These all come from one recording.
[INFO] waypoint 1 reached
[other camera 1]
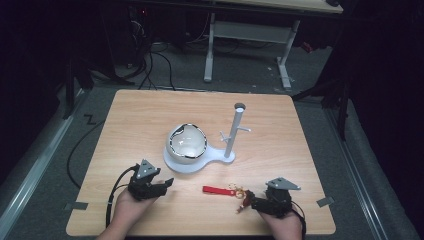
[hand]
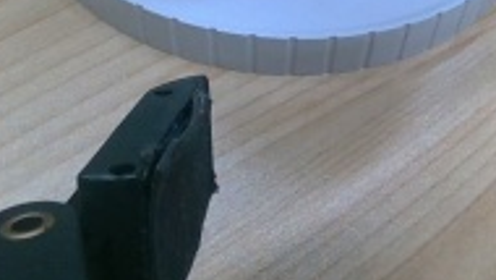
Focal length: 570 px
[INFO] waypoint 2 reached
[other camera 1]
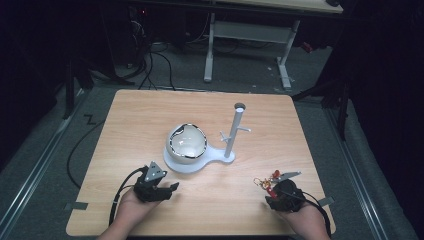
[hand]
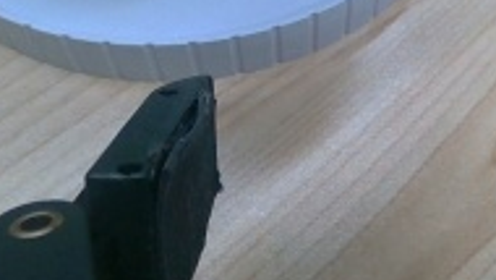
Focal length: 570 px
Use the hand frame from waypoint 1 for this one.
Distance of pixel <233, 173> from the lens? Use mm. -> 139 mm
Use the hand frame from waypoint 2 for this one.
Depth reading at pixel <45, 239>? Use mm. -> 68 mm
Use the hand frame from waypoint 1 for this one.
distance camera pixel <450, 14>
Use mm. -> 148 mm
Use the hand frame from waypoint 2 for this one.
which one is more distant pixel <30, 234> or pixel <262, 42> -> Pixel <262, 42>
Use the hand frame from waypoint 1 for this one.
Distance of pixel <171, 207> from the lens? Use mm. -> 78 mm
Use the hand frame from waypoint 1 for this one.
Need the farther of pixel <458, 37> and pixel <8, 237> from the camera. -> Pixel <458, 37>
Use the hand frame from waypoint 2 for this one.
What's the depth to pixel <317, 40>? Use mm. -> 146 mm
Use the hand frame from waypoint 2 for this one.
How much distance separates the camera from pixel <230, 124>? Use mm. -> 141 mm
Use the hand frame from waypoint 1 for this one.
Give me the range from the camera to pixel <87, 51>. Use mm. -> 156 mm
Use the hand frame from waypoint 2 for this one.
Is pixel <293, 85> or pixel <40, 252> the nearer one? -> Pixel <40, 252>
